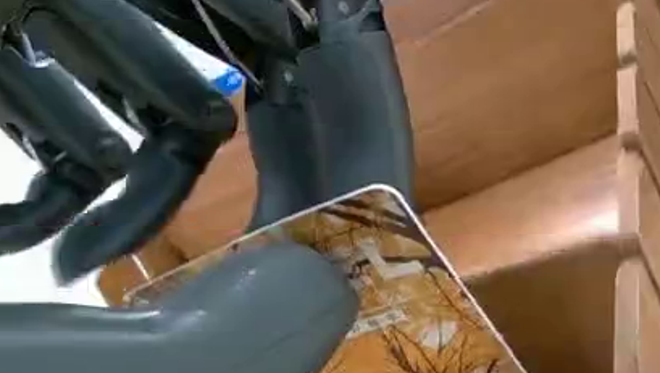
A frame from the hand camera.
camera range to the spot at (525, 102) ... 220 mm
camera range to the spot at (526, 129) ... 223 mm
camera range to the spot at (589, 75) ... 211 mm
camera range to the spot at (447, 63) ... 222 mm
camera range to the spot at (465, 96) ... 224 mm
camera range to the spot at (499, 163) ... 230 mm
